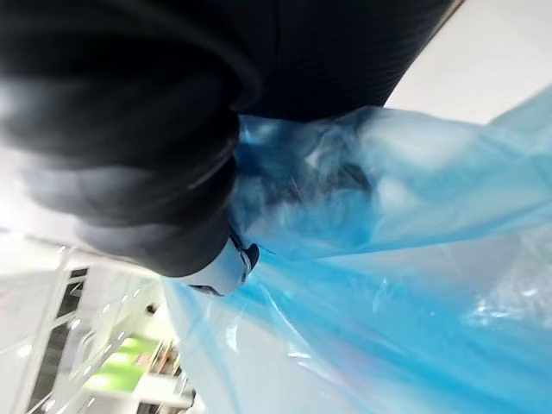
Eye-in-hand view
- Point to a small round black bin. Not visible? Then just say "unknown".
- unknown
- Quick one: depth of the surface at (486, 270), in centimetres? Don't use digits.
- fifteen centimetres
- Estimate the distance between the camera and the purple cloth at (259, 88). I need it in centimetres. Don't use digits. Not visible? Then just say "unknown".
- unknown
